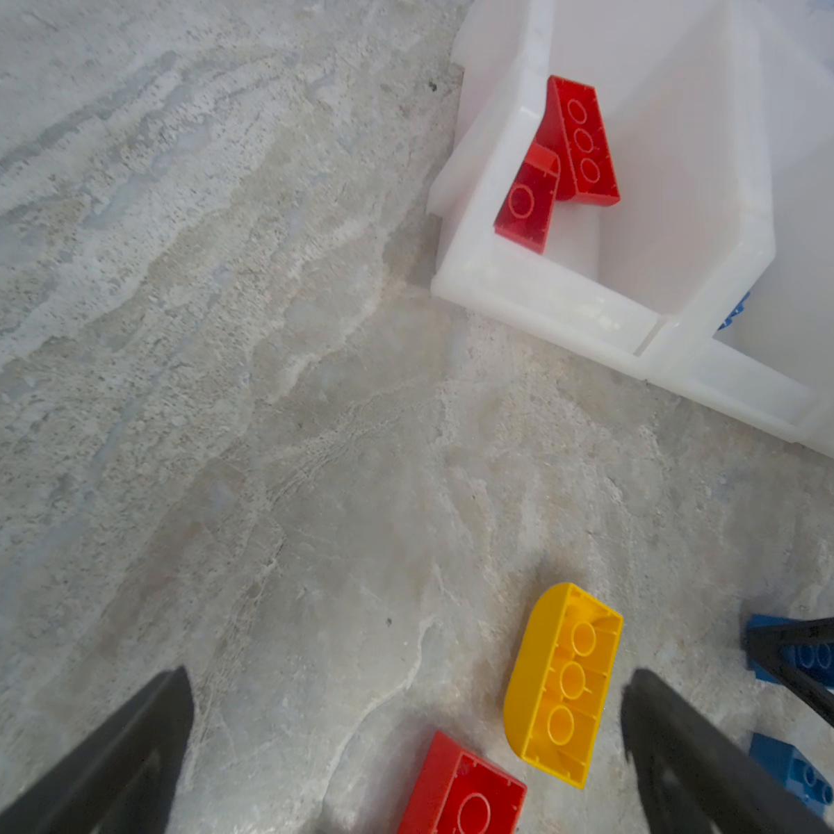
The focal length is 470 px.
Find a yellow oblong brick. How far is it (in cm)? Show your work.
Position in the image: (571, 638)
Endpoints: (513, 671), (606, 693)
Size in pixels = sqrt((606 - 513)^2 + (693 - 671)^2) = 96 px
Real size ≈ 3.9 cm
Distance = focal length * real size / size in pixels = 470 * 3.9 / 96 = 19.1 cm
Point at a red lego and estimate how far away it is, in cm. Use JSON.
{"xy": [465, 794], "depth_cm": 16.2}
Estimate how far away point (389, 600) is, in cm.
18.6
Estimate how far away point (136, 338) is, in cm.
16.7
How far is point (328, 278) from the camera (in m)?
0.201
